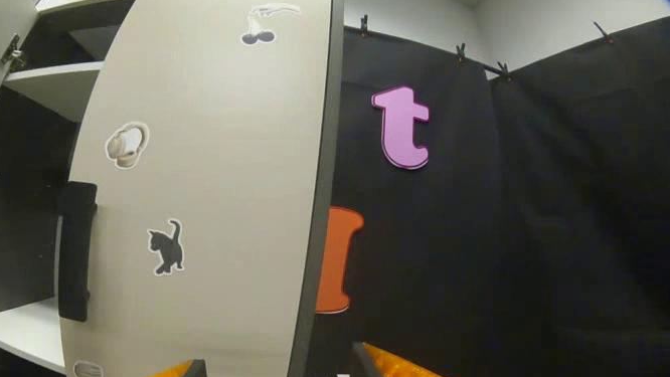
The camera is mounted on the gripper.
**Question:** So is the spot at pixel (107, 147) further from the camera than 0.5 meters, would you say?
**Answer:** no

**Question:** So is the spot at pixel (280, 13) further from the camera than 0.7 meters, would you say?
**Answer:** no

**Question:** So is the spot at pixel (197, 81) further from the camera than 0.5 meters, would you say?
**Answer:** no

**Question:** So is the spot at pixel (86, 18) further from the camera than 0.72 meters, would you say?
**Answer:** no

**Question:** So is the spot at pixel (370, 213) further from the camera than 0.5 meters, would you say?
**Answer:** yes

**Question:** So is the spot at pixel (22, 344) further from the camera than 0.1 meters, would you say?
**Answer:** yes

